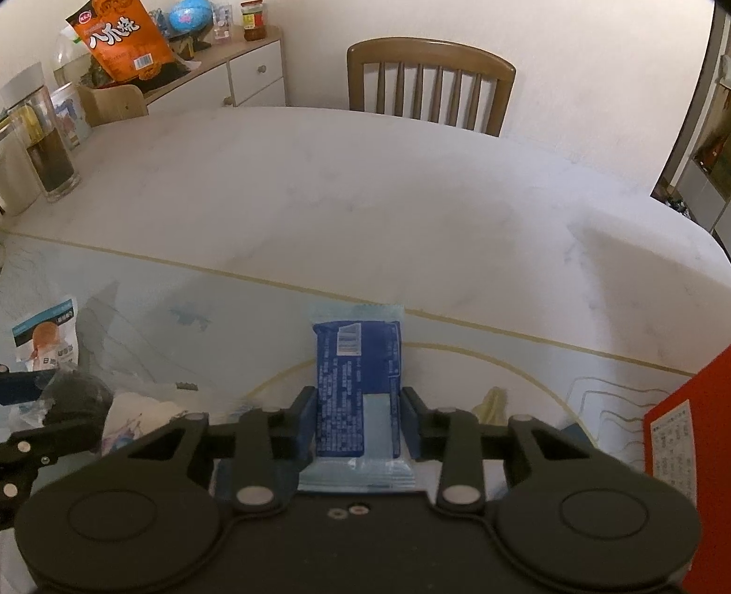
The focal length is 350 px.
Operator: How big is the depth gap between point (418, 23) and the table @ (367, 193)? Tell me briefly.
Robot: Roughly 0.449 m farther from the camera.
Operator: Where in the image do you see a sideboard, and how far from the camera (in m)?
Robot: (245, 81), 0.769 m
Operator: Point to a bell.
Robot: This photo doesn't show any bell.
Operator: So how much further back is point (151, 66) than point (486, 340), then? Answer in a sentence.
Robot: It's 0.259 m farther away.
